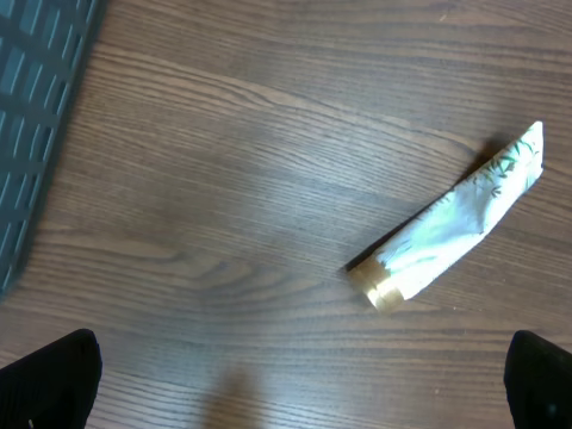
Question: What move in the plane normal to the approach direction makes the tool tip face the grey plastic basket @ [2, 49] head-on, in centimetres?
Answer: 15.5 left, 6.2 up

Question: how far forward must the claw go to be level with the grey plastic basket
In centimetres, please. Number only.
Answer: 14.9

